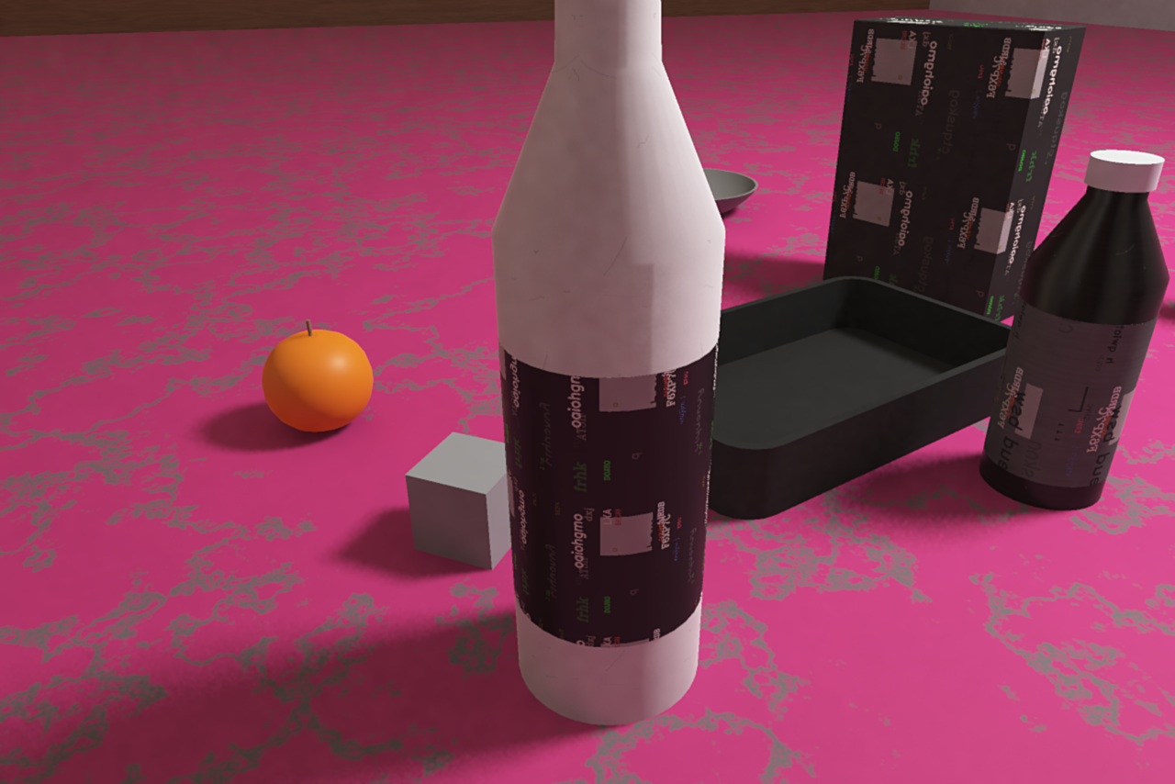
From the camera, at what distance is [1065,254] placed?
40.8 centimetres

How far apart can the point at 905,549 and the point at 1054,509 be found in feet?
0.31

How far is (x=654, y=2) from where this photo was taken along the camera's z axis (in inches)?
9.46

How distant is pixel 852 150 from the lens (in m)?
0.71

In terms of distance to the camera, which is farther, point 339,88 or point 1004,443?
point 339,88

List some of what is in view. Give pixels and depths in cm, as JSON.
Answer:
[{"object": "bottle", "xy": [1079, 341], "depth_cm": 41.1}, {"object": "tray", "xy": [833, 373], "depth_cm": 59.5}]

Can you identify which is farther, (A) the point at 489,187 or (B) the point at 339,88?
(B) the point at 339,88

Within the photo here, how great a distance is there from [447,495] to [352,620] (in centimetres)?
7.0

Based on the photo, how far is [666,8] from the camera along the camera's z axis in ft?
12.96

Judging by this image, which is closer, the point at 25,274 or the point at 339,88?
the point at 25,274

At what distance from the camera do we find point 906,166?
2.208ft

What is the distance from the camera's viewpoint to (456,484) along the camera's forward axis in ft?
1.31

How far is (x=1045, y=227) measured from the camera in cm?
91.1

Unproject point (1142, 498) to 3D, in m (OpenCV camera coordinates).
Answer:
(0.300, 0.058, 0.461)

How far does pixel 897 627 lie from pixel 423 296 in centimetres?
50.1

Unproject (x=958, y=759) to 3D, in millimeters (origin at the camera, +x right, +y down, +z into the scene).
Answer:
(137, 136, 314)

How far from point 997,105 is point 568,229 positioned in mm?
490

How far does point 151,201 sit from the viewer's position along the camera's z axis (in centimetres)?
105.1
